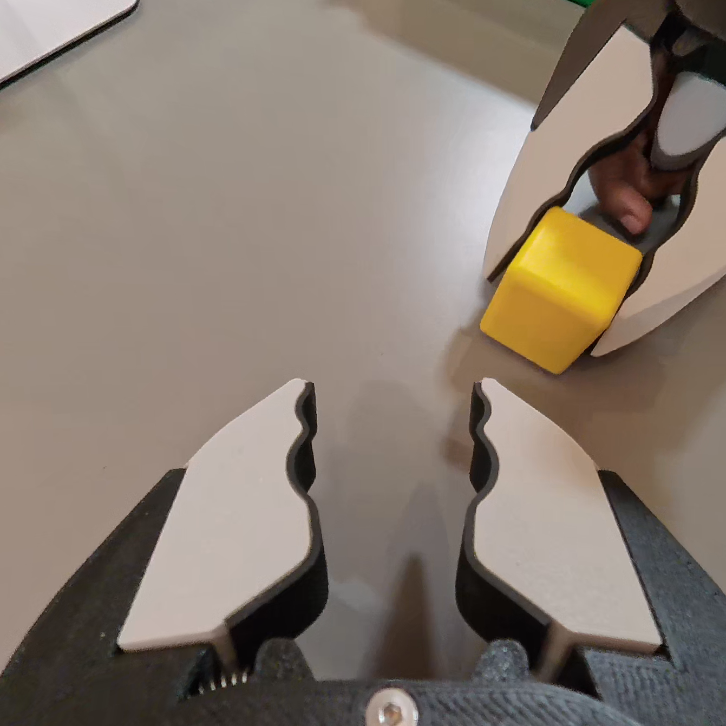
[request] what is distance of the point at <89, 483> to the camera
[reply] 162 mm.
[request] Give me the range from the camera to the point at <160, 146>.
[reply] Roughly 256 mm.
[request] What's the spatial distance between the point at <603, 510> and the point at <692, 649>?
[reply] 27 mm or so.
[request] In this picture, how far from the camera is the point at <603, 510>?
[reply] Its depth is about 76 mm.
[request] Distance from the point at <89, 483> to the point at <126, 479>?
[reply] Looks like 13 mm.
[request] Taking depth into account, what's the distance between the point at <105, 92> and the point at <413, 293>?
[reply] roughly 209 mm
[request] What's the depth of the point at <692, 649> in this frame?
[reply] It's about 52 mm away.
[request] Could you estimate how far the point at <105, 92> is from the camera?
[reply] Maybe 276 mm.
